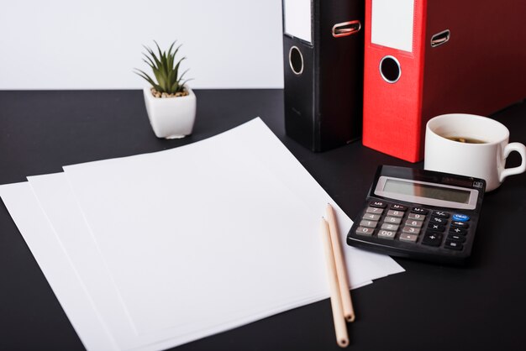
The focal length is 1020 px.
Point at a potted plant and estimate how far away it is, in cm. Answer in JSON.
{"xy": [168, 95], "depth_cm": 121.6}
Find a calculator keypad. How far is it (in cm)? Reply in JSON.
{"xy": [414, 225], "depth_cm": 97.3}
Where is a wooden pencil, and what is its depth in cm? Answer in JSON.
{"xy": [334, 289], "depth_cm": 90.9}
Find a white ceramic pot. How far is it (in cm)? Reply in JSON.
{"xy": [170, 114], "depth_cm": 120.4}
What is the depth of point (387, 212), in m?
1.00
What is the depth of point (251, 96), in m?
1.36
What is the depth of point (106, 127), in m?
1.27
